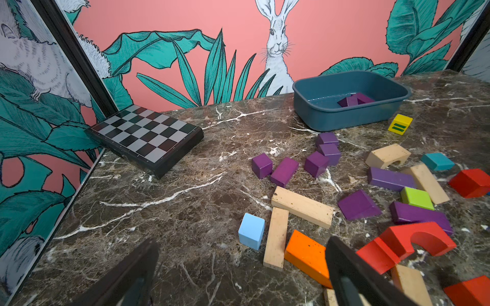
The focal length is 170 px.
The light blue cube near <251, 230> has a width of 3 cm.
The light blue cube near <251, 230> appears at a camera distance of 23 cm.
